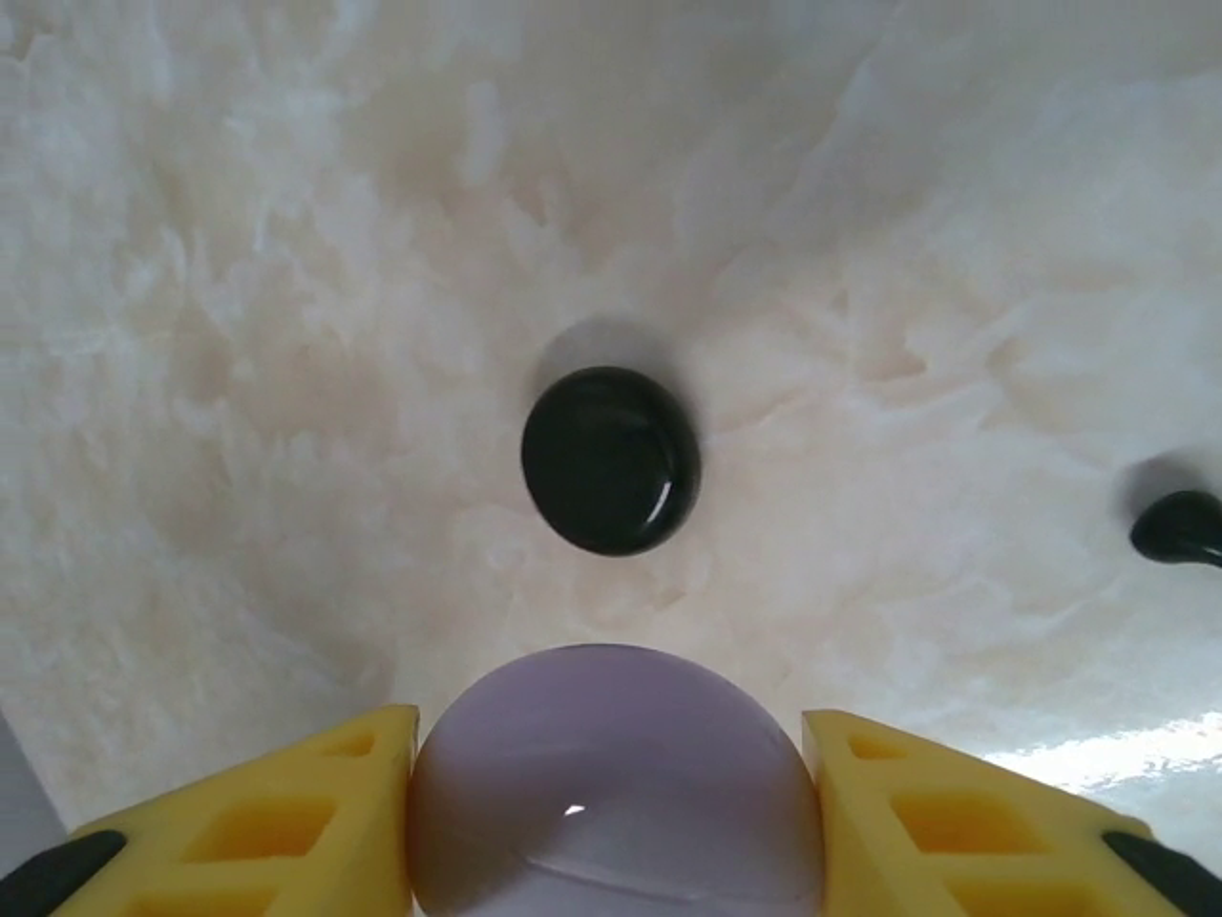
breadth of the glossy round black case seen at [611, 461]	4.7 centimeters.
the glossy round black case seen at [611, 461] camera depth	18.4 centimeters.
